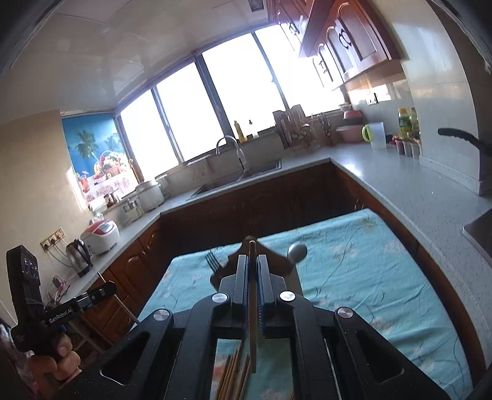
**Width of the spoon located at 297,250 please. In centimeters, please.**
3.4 centimeters

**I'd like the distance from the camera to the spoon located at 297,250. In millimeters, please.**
284 millimeters

